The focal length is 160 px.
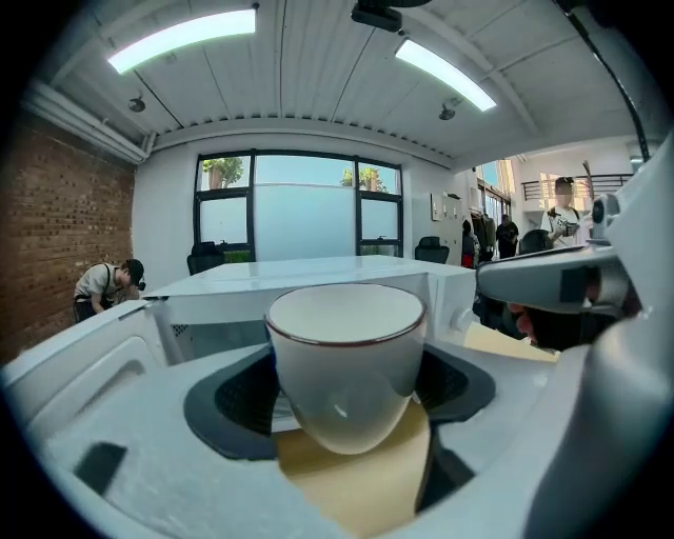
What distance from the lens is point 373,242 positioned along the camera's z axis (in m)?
2.652

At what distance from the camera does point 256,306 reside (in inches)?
6.04

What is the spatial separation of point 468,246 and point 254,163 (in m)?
3.940

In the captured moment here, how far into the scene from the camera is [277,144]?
1.932 metres

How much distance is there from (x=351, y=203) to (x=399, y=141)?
4.437ft

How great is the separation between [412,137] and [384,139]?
48.2 cm

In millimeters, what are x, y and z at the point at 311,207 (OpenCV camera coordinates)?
(-417, -924, 2323)

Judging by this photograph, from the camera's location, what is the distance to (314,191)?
2.291 metres

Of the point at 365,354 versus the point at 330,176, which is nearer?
the point at 365,354

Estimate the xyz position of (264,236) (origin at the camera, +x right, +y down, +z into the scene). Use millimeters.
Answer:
(-1103, -479, 2235)

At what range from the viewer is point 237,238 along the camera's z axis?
7.130 ft

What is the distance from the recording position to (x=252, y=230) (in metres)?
2.175

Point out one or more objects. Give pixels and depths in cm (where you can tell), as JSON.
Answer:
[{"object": "microwave", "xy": [316, 276]}, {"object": "cup", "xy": [344, 363], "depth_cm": 7.1}]

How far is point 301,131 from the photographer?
5.883 feet

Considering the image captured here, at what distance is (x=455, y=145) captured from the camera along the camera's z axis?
194.7cm

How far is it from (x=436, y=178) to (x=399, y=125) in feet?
3.865
